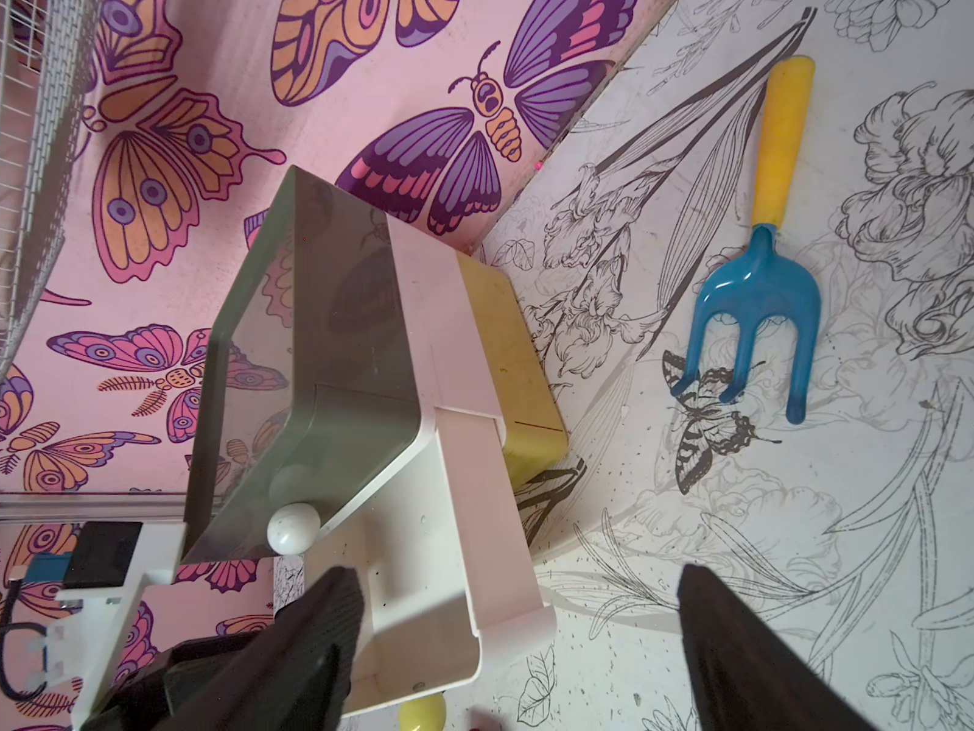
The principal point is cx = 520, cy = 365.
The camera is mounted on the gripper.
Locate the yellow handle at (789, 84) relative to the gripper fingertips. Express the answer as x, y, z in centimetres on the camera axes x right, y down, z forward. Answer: (17.0, -20.9, 16.1)
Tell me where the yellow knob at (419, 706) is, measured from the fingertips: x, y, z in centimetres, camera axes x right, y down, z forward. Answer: (-5.9, 14.4, 15.0)
